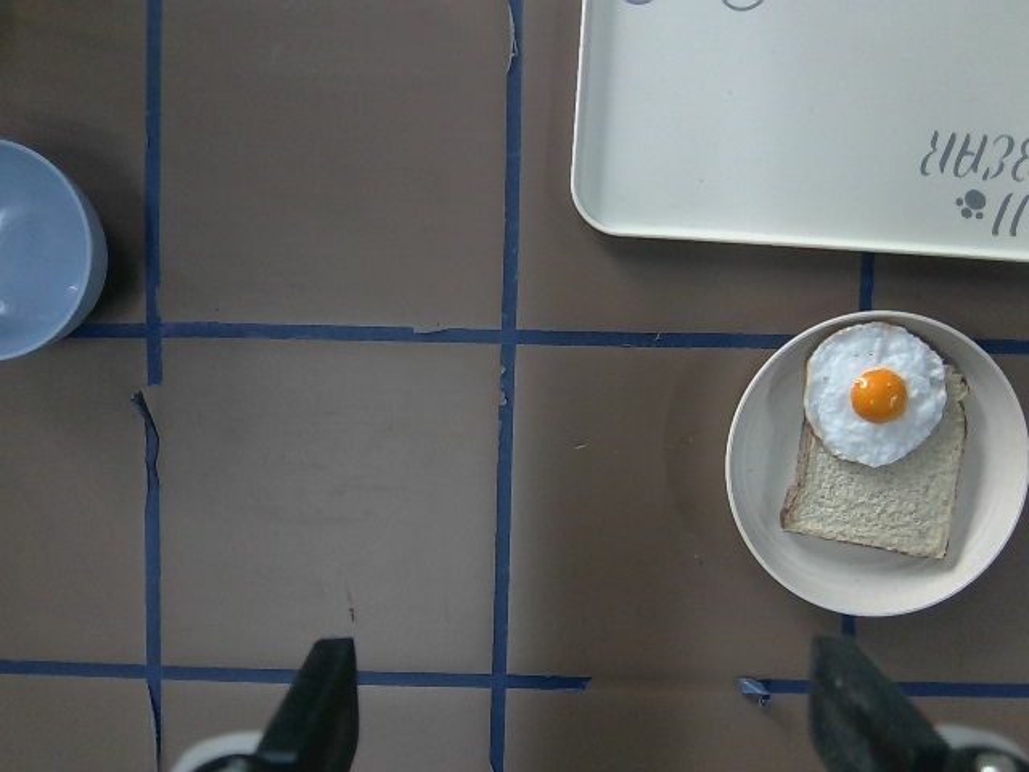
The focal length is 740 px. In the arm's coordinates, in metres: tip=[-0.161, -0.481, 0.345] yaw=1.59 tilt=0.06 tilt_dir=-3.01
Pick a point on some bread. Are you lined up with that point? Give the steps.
Bread: at (894, 507)
Going straight down, the gripper lands at: (541, 448)
Offset right in the image ≈ 0.234 m
Offset up in the image ≈ -0.039 m
Image right, in the arm's axes = (cos(yaw), sin(yaw)) = (cos(1.59), sin(1.59)) = (-0.019, 1.000)
Image up, in the arm's axes = (-sin(yaw), cos(yaw)) = (-1.000, -0.019)
Move = offset right × image right + offset up × image up = 0.234 × (-0.019, 1.000) + (-0.039) × (-1.000, -0.019) = (0.035, 0.235) m
New position = tip + move = (-0.161, -0.481) + (0.035, 0.235) = (-0.126, -0.246) m
Length of the move = √(0.035² + 0.235²) = 0.238 m
Lined up (within 0.02 m)? 0.238 ≥ 0.02, so no
